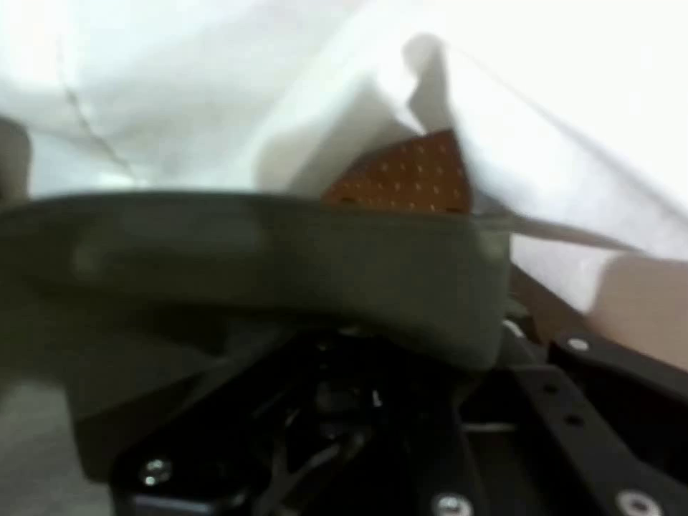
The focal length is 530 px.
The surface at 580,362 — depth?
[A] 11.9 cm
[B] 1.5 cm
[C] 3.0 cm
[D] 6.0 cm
A
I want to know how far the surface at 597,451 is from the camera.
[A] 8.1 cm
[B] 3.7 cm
A
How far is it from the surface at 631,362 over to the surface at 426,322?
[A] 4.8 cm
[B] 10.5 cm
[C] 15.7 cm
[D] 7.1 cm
A
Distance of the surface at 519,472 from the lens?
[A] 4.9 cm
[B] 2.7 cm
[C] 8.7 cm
C
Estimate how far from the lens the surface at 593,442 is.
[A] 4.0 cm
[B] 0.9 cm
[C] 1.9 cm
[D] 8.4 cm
D
